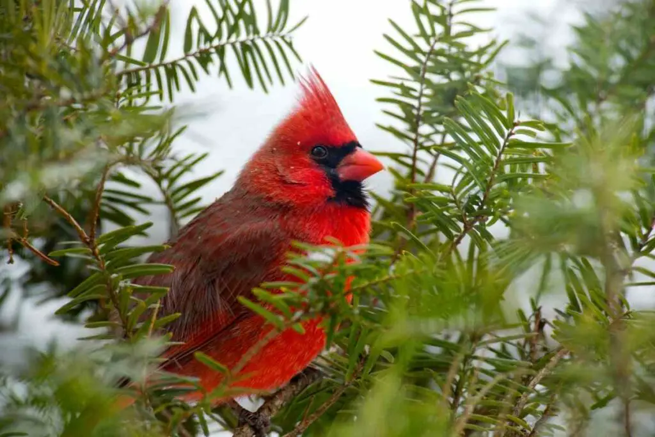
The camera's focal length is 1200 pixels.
(1) Of the tree twig at pixel (202, 52) and the surface at (344, 150), which lies nearer to the camera?
Solution: The tree twig at pixel (202, 52).
(2) What's the range from the camera to the surface at (497, 157) in metres?
Solution: Approximately 0.422 m.
(3) How far away from the viewer does the surface at (228, 283) sit in metres?
Solution: Approximately 0.545 m.
(4) How much distance lies between the tree twig at pixel (202, 52) and the surface at (344, 150), point to point in metres?
Solution: Approximately 0.129 m.
(5) For this image, determine the depth of the surface at (437, 301). Give it in metres.
Solution: Approximately 0.350 m.
(6) Please determine how far apart the surface at (497, 157) and the surface at (437, 301) are. Give it in metres.
Solution: Approximately 0.090 m.
